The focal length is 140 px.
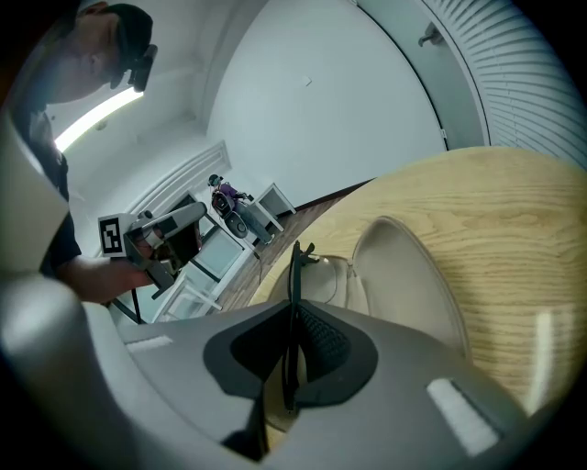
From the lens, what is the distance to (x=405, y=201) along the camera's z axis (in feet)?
0.544

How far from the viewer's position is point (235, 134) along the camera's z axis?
6.361ft

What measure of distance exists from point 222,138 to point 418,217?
9.967ft

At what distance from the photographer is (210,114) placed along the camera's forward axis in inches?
71.01

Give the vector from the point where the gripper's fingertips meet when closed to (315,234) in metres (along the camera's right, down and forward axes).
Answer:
(0.047, -0.050, 0.164)

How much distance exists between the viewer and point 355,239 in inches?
7.46

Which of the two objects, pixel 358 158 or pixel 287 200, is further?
pixel 287 200

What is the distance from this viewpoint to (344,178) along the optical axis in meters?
1.700

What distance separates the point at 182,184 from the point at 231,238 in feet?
4.800

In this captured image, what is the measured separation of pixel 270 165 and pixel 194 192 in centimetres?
154.5

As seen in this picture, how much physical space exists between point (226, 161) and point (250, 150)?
0.856 metres

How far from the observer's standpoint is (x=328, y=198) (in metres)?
2.064

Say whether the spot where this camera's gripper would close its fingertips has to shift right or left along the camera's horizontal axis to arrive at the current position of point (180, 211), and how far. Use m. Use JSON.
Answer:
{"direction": "left", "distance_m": 0.176}

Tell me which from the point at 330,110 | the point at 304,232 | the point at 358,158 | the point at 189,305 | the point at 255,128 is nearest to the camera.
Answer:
the point at 304,232

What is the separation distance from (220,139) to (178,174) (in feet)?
3.375

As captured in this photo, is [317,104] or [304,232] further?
[317,104]

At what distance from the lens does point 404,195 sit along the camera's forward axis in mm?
174

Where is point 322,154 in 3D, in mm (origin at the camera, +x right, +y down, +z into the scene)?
(347, -988, 1601)

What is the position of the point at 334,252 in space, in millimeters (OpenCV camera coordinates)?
(58, 30, 200)

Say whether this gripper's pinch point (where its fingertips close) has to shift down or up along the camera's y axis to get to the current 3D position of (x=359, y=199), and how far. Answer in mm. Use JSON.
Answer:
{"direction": "up", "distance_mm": 118}

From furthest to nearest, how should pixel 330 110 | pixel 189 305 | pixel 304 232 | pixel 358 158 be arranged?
pixel 189 305 > pixel 358 158 > pixel 330 110 > pixel 304 232

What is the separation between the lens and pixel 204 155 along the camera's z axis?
2.019 meters

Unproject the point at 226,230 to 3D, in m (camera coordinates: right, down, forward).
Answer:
(-1.461, -0.041, 2.765)

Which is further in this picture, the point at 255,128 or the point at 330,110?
the point at 255,128

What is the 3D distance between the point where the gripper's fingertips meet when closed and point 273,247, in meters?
2.166

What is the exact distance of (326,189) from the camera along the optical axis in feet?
6.502

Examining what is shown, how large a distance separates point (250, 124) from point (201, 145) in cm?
135.6
